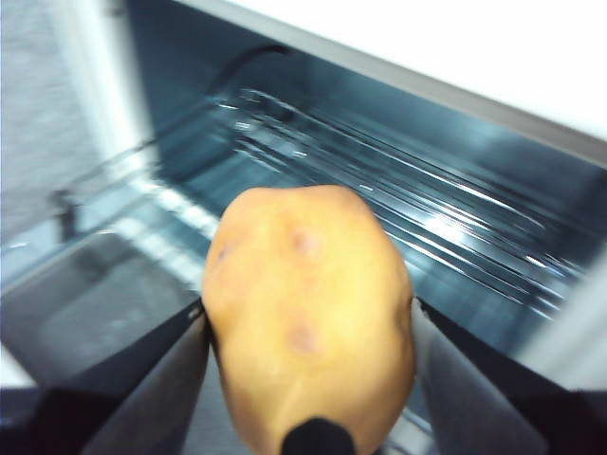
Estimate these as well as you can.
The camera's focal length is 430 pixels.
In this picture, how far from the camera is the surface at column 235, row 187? ~33.7 cm.
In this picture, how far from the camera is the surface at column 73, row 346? ~26.8 cm.
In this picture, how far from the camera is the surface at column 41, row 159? ~39.1 cm.
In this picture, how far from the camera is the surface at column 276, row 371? ~9.3 cm.
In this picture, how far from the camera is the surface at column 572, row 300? ~14.3 cm.
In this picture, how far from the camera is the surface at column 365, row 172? ~36.0 cm.
